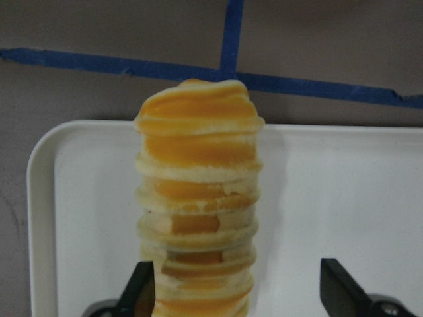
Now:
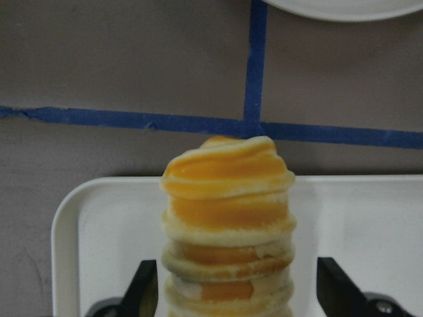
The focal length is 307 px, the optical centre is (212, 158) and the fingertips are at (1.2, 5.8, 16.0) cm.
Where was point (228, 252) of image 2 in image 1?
[197, 187]
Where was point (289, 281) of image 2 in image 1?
[254, 220]
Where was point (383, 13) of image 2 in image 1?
out of view
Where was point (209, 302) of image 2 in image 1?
[178, 235]
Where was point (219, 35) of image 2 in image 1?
out of view
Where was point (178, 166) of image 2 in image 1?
[152, 105]
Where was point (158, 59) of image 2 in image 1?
[137, 4]
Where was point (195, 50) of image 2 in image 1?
out of view
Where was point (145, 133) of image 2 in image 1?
[122, 79]
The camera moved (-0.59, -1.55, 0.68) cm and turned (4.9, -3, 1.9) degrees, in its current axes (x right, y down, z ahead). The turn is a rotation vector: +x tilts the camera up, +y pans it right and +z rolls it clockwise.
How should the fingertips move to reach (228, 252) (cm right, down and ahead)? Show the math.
In image 1: (197, 187)
Lens distortion: small
With the camera's turn undone = (197, 187) rotated by (-4.9, 3, -1.9) degrees = (214, 214)
Shift in y = 214 − 252 = -38 px
Pixels from centre = 214 − 158 = 56 px
Depth = (focal length × move down − pixels from centre × move ahead) ÷ shift = (307 × (-1.55) − 56 × 0.68) ÷ (-38) = (-475.85 − 38.08) ÷ (-38) = -513.93 ÷ (-38) = 13.5 cm
Right of the camera = (x − centre x) × depth ÷ focal length = (228 − 212) × 13.5 ÷ 307 = 0.7 cm
Down from the camera = (y − centre y) × depth ÷ focal length = (252 − 158) × 13.5 ÷ 307 = 4.1 cm
From the fingertips = (right, down, depth) − fingertips = (0.7, 4.1, 13.5) − (1.2, 5.8, 16.0) = (-0.5, -1.7, -2.5) cm
Between the fingers? no
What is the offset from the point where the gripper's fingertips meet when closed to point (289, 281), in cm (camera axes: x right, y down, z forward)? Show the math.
In image 1: (254, 220)
Lens distortion: small
With the camera's turn undone = (254, 220) rotated by (-4.9, 3, -1.9) degrees = (274, 247)
Shift in y = 247 − 281 = -34 px
Pixels from centre = 247 − 158 = 89 px
Depth = (focal length × move down − pixels from centre × move ahead) ÷ shift = (307 × (-1.55) − 89 × 0.68) ÷ (-34) = (-475.85 − 60.52) ÷ (-34) = -536.37 ÷ (-34) = 15.8 cm
Right of the camera = (x − centre x) × depth ÷ focal length = (289 − 212) × 15.8 ÷ 307 = 4.0 cm
Down from the camera = (y − centre y) × depth ÷ focal length = (281 − 158) × 15.8 ÷ 307 = 6.3 cm
From the fingertips = (right, down, depth) − fingertips = (4.0, 6.3, 15.8) − (1.2, 5.8, 16.0) = (2.8, 0.5, -0.2) cm
Between the fingers? maybe
